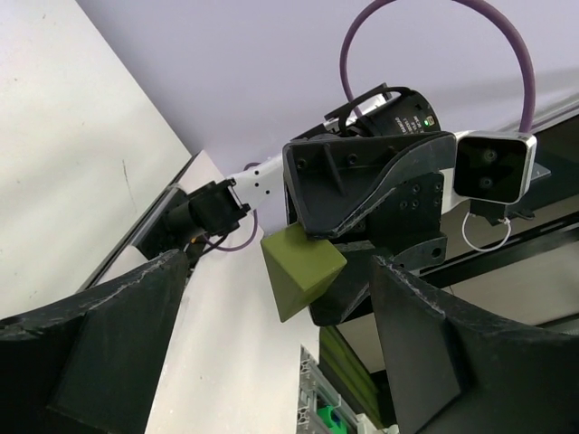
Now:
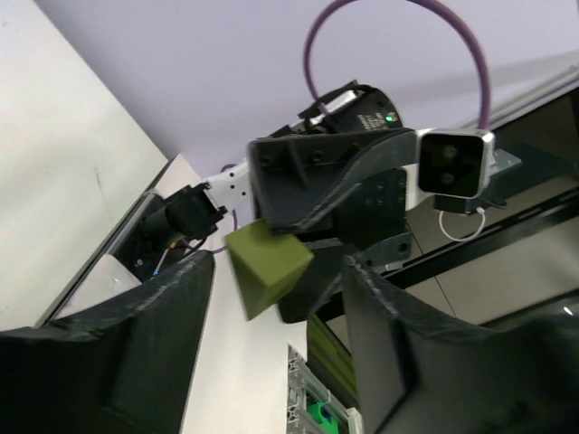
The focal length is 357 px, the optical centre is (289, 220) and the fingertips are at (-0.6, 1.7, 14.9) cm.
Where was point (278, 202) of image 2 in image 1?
[313, 206]
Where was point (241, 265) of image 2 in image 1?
[276, 269]
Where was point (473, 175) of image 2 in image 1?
[512, 181]
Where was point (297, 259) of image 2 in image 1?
[332, 264]
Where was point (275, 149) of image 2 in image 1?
[310, 152]
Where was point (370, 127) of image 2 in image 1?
[407, 131]
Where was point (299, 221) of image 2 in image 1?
[336, 227]
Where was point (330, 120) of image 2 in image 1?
[366, 122]
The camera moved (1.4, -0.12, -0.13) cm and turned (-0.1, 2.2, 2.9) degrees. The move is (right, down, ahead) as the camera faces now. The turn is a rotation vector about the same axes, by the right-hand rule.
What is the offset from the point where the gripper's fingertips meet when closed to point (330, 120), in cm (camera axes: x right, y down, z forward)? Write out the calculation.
Same point in image 1: (366, 122)
Lens distortion: small
With the camera's turn undone = (366, 122) rotated by (0.1, -2.2, -2.9) degrees = (347, 119)
Parallax in x = 347 − 330 = 17 px
Pixels from centre = 347 − 289 = 58 px
Depth = (focal length × move right − pixels from centre × move ahead) / parallax = (357 × 1.4 − 58 × (-0.13)) / 17 = (499.8 − (-7.54)) / 17 = 507.34 / 17 = 29.8 cm
Right of the camera = (x − centre x) × depth / focal length = (330 − 289) × 29.8 / 357 = 3.4 cm
Down from the camera = (y − centre y) × depth / focal length = (120 − 220) × 29.8 / 357 = -8.3 cm
From the fingertips = (right, down, depth) − fingertips = (3.4, -8.3, 29.8) − (-0.6, 1.7, 14.9) = (4.0, -10.0, 14.9) cm
Would the fingertips close on that exact spot? no
